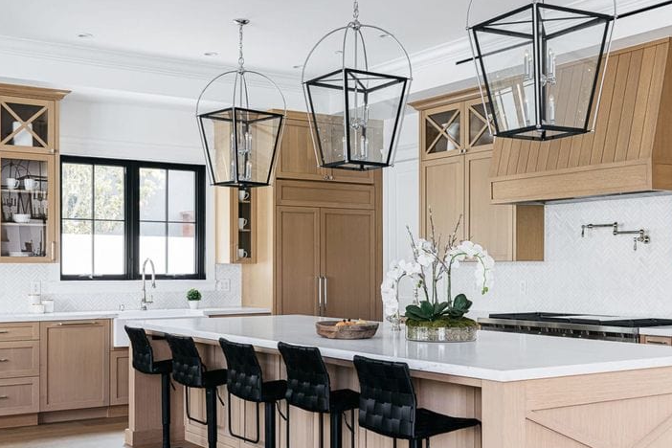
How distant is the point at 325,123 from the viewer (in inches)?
174

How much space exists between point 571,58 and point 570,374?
47.0 inches

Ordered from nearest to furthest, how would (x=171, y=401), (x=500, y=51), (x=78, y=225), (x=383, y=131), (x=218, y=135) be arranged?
(x=500, y=51)
(x=383, y=131)
(x=218, y=135)
(x=171, y=401)
(x=78, y=225)

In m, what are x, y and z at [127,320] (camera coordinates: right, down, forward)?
(-1.70, 0.79, 6.98)

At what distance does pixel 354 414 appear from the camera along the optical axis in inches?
174

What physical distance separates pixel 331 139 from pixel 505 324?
105 inches

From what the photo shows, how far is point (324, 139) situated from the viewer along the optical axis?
444 cm

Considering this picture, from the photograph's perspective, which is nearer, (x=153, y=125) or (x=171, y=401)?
(x=171, y=401)

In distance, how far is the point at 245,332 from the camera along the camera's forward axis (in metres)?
4.99

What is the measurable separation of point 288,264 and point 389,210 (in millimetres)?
1289

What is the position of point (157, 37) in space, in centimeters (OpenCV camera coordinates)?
(-135, -140, 655)

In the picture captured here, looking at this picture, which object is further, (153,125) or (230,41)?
(153,125)

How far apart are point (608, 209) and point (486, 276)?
2.68 m

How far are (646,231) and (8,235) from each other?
4.94 m

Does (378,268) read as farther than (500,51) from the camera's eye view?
Yes

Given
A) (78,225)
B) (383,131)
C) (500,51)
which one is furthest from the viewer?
(78,225)

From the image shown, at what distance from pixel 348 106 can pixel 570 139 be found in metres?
2.41

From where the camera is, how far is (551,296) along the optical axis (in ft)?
22.4

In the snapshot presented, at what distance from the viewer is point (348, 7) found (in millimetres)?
5776

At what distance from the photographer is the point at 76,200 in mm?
7682

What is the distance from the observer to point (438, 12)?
5931mm

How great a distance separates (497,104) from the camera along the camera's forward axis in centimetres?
336

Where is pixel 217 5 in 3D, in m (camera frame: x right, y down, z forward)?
(-0.78, -1.44, 5.73)
